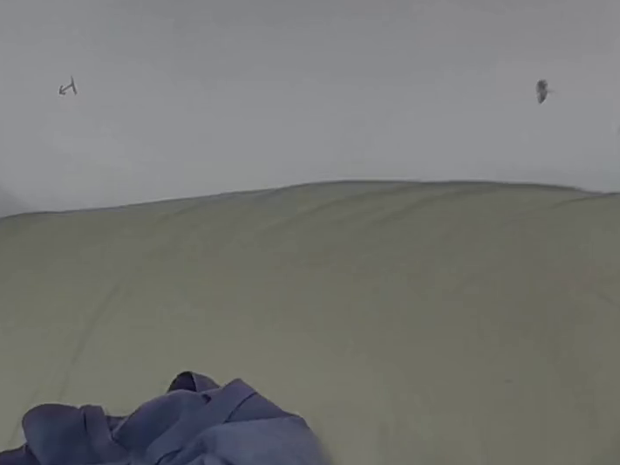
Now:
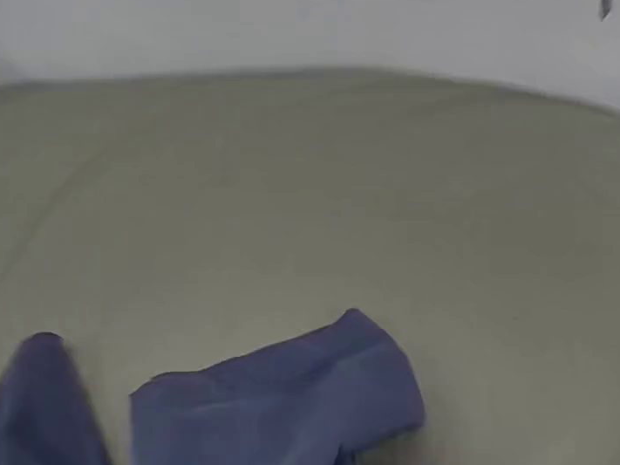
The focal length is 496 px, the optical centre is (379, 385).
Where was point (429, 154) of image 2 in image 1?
[403, 259]
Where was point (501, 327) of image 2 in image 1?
[479, 398]
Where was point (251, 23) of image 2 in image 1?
[229, 148]
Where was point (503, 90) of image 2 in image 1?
[460, 185]
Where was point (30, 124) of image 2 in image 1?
[41, 255]
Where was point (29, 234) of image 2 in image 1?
[69, 358]
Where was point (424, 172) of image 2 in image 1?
[401, 276]
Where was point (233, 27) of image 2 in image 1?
[213, 153]
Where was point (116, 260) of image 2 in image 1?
[155, 377]
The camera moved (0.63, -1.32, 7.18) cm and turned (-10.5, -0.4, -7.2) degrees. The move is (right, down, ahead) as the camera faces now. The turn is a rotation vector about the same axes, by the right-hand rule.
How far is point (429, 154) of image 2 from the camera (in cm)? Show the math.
In image 1: (403, 259)
Lens distortion: too large to triangulate
Depth by eye ≈ 46.2 cm
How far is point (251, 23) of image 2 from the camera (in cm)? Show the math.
In image 1: (229, 148)
Lens distortion: too large to triangulate
Depth by eye ≈ 71.6 cm
